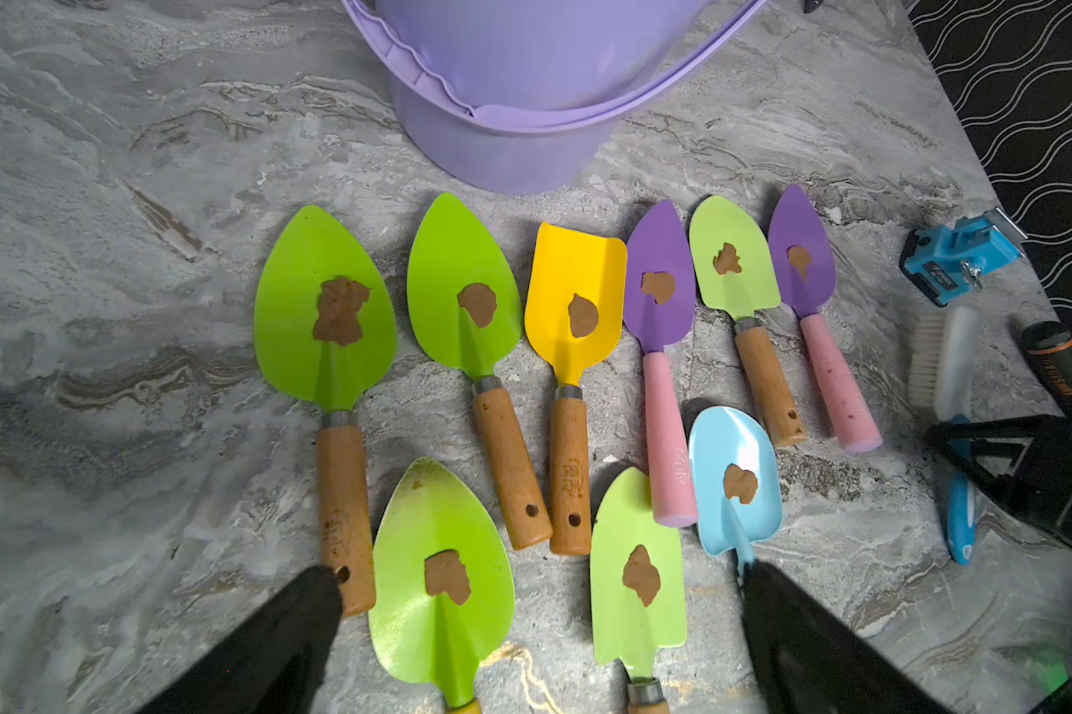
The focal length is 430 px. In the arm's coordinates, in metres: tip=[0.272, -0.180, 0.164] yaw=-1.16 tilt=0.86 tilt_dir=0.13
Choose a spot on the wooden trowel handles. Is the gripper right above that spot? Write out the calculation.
Wooden trowel handles: pixel (569, 479)
Spot straight below the gripper: (463, 547)
Gap right in the picture ≈ 0.053 m
Gap up in the picture ≈ 0.032 m
Picture right, in the arm's axes = (cos(yaw), sin(yaw)) = (cos(-1.16), sin(-1.16)) = (0.399, -0.917)
Picture up, in the arm's axes = (-sin(yaw), cos(yaw)) = (0.917, 0.399)
Move = gap right * picture right + gap up * picture up = 0.053 * (0.399, -0.917) + 0.032 * (0.917, 0.399) = (0.050, -0.036) m
Target = tip + move = (0.272, -0.180) + (0.050, -0.036) = (0.322, -0.216) m
Distance to move = sqrt(0.050^2 + (-0.036)^2) = 0.062 m
Lined up (within 0.02 m)? 0.062 >= 0.02, so no
